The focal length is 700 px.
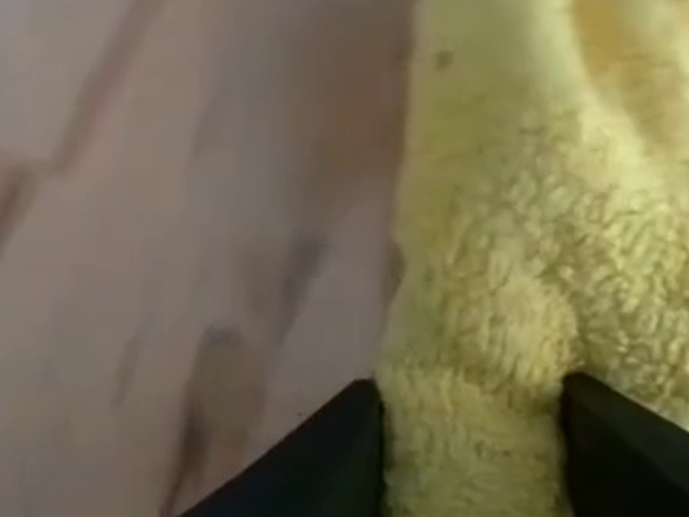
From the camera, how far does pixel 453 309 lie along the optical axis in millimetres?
105

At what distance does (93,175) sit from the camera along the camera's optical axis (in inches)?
4.84

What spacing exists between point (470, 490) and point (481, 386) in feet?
0.049

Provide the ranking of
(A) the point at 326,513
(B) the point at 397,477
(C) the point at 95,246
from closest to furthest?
1. (A) the point at 326,513
2. (B) the point at 397,477
3. (C) the point at 95,246

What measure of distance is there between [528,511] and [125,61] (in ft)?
0.336

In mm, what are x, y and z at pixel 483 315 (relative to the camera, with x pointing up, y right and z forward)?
(-9, 21, 104)

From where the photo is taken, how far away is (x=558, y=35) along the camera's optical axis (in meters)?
0.122

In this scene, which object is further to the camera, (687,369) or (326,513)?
(687,369)

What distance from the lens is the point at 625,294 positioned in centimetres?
10.4

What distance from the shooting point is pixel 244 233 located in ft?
0.398

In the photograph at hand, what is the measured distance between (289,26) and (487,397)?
79 millimetres

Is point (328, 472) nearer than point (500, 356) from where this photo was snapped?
Yes

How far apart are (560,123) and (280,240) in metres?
0.051

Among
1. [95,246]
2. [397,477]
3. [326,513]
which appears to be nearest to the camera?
[326,513]

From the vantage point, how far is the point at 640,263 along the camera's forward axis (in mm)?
105

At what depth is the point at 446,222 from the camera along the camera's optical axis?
112 millimetres

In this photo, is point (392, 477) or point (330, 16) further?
point (330, 16)

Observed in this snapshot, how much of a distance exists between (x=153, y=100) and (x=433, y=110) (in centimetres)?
5.0

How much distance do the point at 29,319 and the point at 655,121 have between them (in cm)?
11.0

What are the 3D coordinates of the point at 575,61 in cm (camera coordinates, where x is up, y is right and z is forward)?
(3.5, 4.1, 12.1)

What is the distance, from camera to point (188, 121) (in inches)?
5.01

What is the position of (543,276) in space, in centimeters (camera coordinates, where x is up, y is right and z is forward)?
(-0.3, 3.1, 10.6)

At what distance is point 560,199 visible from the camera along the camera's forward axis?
10.9 centimetres
